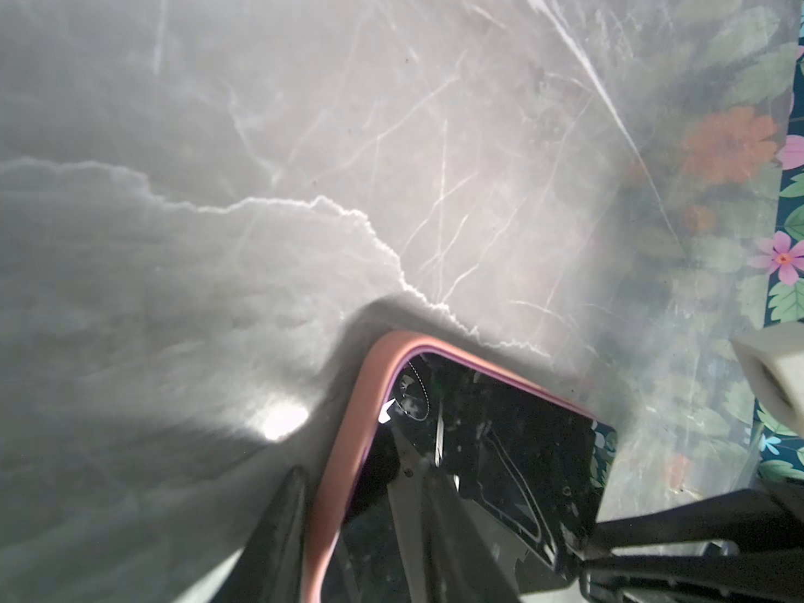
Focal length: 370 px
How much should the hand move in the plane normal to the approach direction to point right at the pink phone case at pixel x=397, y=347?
Right 0.009 metres, up 0.028 metres.
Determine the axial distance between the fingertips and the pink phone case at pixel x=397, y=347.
0.020 metres.
